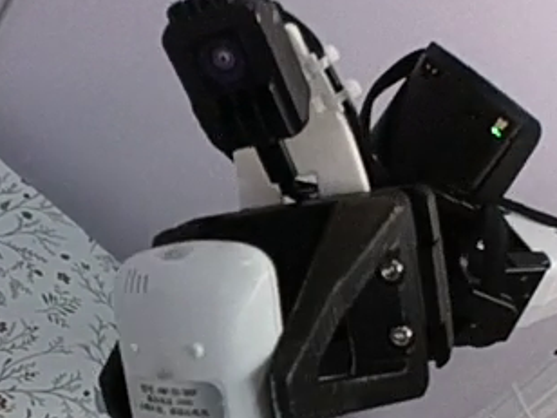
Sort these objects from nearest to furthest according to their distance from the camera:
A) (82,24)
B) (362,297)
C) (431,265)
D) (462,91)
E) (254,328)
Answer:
(254,328) < (362,297) < (431,265) < (462,91) < (82,24)

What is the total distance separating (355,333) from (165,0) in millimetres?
639

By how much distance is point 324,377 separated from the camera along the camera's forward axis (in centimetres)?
16.7

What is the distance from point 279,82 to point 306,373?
0.10 m

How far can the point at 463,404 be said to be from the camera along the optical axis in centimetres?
76.6

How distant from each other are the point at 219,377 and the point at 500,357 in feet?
2.25

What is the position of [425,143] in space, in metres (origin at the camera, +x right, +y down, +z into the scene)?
(0.064, -0.029, 0.264)

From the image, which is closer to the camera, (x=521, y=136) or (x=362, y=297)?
(x=362, y=297)

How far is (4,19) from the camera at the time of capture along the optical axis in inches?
30.67

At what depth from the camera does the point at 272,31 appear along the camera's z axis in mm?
193

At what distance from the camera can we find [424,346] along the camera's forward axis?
0.20 metres

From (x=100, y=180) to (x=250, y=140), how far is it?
24.71 inches

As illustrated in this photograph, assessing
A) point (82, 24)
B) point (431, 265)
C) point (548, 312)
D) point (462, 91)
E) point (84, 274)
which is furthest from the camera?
point (82, 24)

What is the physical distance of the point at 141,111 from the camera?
0.76 m

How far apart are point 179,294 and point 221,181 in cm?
62.1

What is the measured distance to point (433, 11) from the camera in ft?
2.18

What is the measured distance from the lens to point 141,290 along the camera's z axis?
146 mm

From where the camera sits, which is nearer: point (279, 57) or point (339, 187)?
point (279, 57)

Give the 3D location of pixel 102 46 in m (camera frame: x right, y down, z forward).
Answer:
(-0.222, -0.213, 0.756)

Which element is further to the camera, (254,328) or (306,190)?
(306,190)

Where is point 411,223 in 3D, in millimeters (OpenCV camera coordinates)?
(44, 4, 200)

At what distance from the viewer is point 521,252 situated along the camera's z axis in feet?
1.11

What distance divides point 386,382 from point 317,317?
4.6 cm
